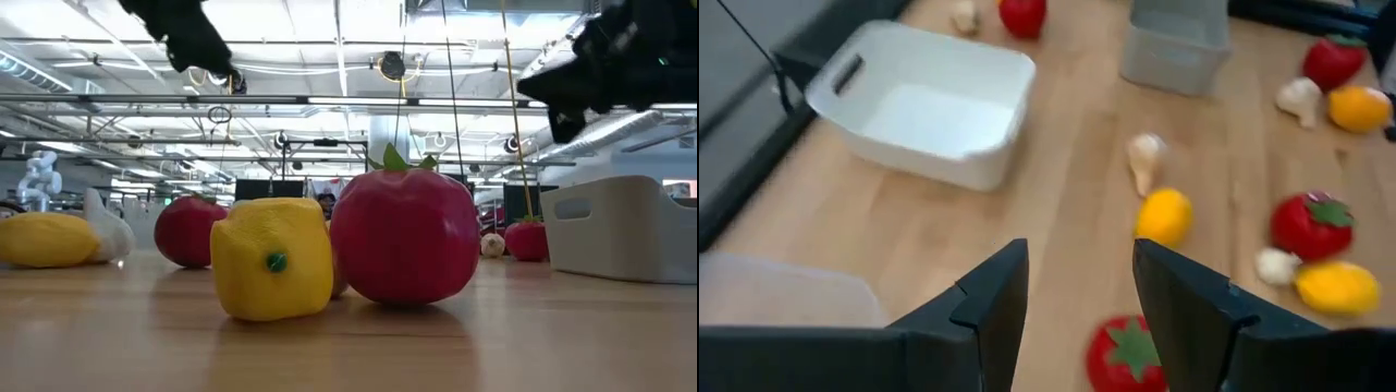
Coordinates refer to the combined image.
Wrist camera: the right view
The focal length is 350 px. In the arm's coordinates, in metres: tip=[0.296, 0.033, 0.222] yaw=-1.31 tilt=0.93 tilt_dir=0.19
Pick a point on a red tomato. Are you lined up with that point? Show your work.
Red tomato: at (1128, 354)
Where the gripper would land, going straight down: (1039, 369)
Gap right in the image: about 0.060 m
Gap up in the image: about 0.001 m
Image right, in the arm's axes = (cos(yaw), sin(yaw)) = (cos(-1.31), sin(-1.31)) = (0.258, -0.966)
Image up, in the arm's axes = (-sin(yaw), cos(yaw)) = (0.966, 0.258)
Move = gap right * image right + gap up * image up = 0.060 * (0.258, -0.966) + 0.001 * (0.966, 0.258) = (0.016, -0.058) m
Goal = tip + move = (0.296, 0.033) + (0.016, -0.058) = (0.312, -0.025) m
Length of the move = sqrt(0.016^2 + (-0.058)^2) = 0.060 m
Lined up (within 0.02 m)? 0.060 >= 0.02, so no
